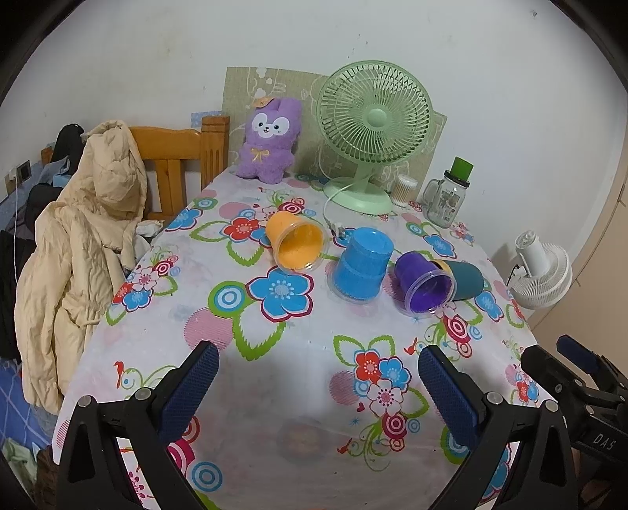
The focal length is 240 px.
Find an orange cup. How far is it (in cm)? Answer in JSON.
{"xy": [299, 241], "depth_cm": 36.9}
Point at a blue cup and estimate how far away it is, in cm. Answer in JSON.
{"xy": [358, 275], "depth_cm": 28.6}
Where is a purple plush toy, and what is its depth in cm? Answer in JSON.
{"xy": [271, 132], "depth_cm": 47.9}
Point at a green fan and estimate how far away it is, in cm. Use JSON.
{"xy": [373, 110], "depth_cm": 33.8}
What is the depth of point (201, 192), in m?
0.460
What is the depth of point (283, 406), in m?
0.198
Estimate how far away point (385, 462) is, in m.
0.168
